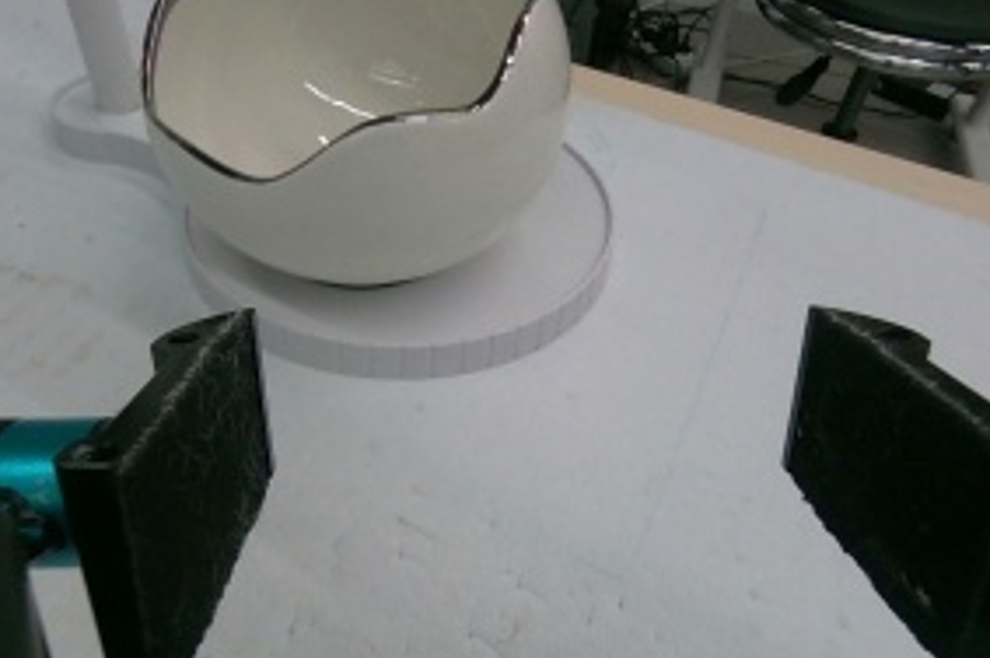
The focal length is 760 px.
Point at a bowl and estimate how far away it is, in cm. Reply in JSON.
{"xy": [351, 138], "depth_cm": 19.0}
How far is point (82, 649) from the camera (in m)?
0.19
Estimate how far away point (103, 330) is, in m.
0.26
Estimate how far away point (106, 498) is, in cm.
7.3
